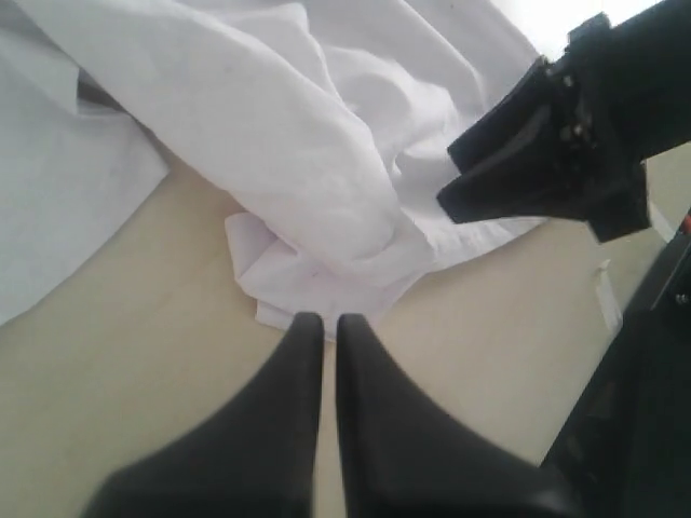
The point at 449,377 sits 0.343 m from the camera.
Relative to the camera, the point at 487,346 sits at a depth of 0.364 m.
With the point at 476,315 set to zero depth, the point at 500,46 sits at 0.096 m.
From the look of it, the point at 288,389 is 0.081 m from the camera.
